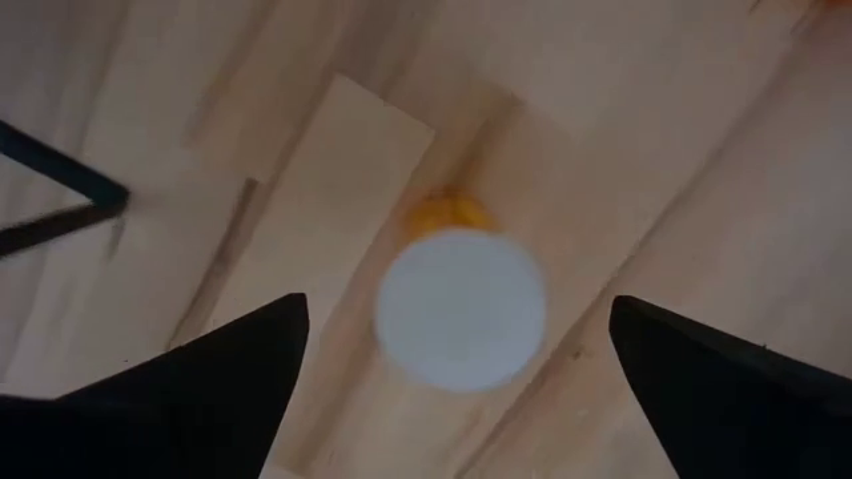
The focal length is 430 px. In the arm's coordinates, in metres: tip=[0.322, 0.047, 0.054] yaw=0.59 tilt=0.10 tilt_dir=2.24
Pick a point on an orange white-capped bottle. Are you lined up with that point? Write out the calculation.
Orange white-capped bottle: pixel (458, 305)
Spot straight below the gripper: (468, 315)
Offset right in the image ≈ -0.003 m
Offset up in the image ≈ 0.003 m
Image right, in the arm's axes = (cos(yaw), sin(yaw)) = (cos(0.59), sin(0.59)) = (0.831, 0.556)
Image up, in the arm's axes = (-sin(yaw), cos(yaw)) = (-0.556, 0.831)
Move = offset right × image right + offset up × image up = -0.003 × (0.831, 0.556) + 0.003 × (-0.556, 0.831) = (-0.004, 0.001) m
Goal = tip + move = (0.322, 0.047) + (-0.004, 0.001) = (0.318, 0.048) m
Length of the move = √((-0.004)² + 0.001²) = 0.004 m
Lined up (within 0.02 m)? 0.004 < 0.02, so yes
